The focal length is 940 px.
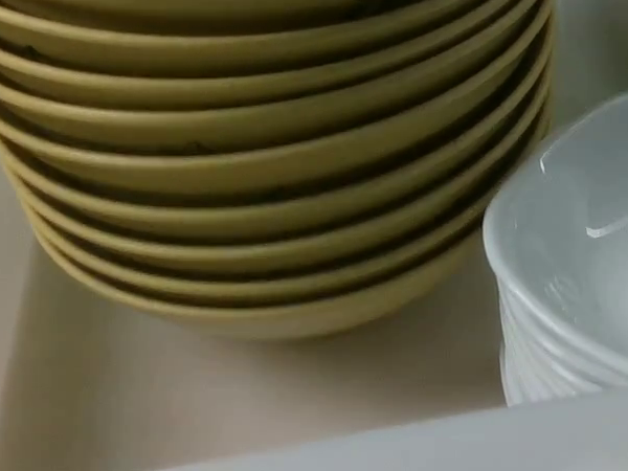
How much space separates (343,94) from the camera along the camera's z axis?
289mm

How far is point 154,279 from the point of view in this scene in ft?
1.125

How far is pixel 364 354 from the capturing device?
423 millimetres

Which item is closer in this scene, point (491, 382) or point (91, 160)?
point (91, 160)

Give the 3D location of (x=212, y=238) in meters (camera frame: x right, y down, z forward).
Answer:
(-0.034, 0.001, 0.325)

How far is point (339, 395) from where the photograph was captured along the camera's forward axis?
408 millimetres

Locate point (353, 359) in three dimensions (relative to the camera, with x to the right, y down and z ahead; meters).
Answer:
(0.018, 0.055, 0.422)

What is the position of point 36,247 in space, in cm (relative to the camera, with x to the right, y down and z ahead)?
(-14.2, 0.6, 49.8)

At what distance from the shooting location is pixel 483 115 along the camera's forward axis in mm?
328

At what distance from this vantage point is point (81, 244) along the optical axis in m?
0.360

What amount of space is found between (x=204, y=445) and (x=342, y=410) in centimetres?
5.9

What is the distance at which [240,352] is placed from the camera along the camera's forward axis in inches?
17.20

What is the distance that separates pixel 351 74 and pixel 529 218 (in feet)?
0.260

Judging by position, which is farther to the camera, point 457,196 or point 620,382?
point 457,196

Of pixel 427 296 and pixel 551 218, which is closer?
pixel 551 218

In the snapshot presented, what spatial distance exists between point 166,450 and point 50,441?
5.4cm

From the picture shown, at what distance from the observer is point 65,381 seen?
0.443m

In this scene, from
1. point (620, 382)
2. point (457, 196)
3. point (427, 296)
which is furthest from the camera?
point (427, 296)

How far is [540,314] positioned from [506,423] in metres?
0.077

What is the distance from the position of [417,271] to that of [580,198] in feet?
0.209

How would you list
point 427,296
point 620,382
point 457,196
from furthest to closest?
point 427,296 > point 457,196 > point 620,382

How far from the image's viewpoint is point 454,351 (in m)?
0.415
